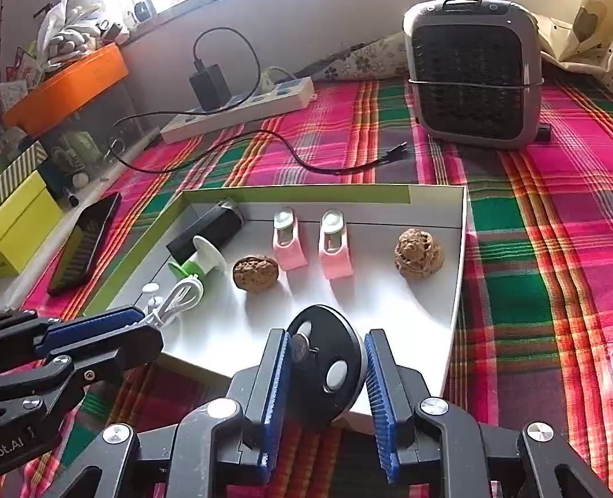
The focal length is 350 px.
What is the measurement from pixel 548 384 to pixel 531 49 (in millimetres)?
232

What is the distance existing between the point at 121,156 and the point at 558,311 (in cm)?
70.2

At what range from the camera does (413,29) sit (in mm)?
242

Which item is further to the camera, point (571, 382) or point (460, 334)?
point (460, 334)

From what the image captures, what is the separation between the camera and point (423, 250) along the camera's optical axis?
0.19 m

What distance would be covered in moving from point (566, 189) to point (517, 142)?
0.200ft

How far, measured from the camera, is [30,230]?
436mm

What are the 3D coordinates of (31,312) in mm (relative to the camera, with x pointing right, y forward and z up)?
(-148, 146, -33)

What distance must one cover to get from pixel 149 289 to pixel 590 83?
578mm

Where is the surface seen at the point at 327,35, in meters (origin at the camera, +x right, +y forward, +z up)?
(0.031, 0.495, 0.344)

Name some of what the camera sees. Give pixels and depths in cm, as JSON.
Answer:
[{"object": "orange bin", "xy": [67, 87], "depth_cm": 44.3}, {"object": "black round disc", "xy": [322, 373], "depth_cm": 10.8}]

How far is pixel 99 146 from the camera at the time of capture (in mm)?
562

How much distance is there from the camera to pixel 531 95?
21.9 cm

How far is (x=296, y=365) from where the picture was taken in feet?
0.37

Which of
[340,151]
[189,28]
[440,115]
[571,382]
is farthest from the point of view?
[189,28]

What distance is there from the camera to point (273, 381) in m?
0.09

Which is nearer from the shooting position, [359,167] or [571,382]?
[571,382]

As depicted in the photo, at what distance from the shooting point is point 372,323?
0.19 metres
